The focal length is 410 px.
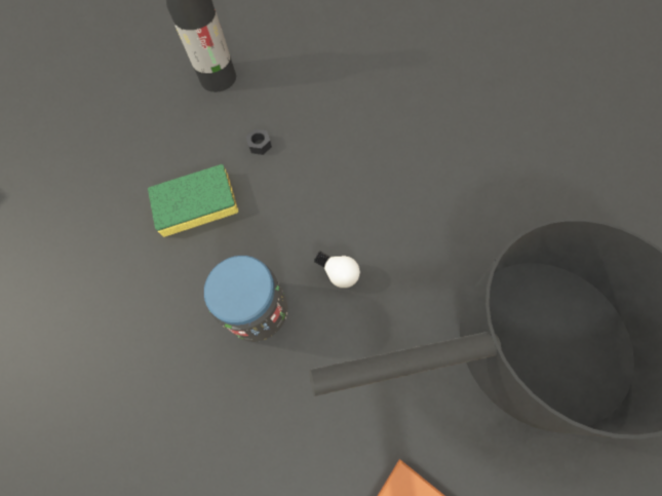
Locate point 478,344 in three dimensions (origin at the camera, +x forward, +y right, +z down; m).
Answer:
(0.370, 0.131, 0.085)

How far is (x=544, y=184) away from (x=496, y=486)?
377mm

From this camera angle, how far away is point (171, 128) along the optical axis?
0.630 m

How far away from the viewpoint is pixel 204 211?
21.34 inches

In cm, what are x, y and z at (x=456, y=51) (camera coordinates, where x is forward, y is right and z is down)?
(66.7, 20.5, -32.3)

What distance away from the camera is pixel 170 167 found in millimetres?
601

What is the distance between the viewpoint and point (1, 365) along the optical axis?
1.638 ft

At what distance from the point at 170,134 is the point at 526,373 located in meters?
0.584

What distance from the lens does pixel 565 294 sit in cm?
49.9

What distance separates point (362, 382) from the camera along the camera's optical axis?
13.67 inches

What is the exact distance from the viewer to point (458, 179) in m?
0.573

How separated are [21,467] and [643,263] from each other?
2.280 ft

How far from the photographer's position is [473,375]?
0.466 m

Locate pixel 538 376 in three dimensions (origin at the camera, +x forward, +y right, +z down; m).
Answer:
(0.465, 0.230, 0.142)

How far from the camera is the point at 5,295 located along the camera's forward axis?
0.534 metres

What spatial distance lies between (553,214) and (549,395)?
23.2 cm
